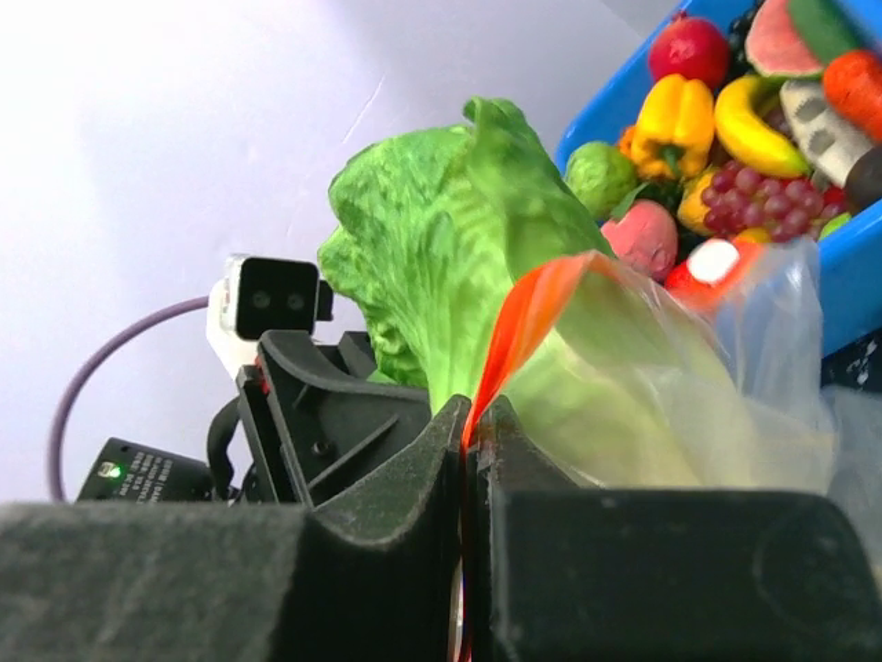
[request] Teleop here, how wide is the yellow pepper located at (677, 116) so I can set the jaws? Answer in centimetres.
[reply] About 6.8 cm
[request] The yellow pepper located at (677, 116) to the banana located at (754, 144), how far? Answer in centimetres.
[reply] About 7.4 cm
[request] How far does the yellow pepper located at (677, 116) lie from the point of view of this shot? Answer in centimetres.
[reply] About 52.0 cm
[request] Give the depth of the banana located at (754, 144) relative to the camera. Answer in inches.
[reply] About 19.0 in
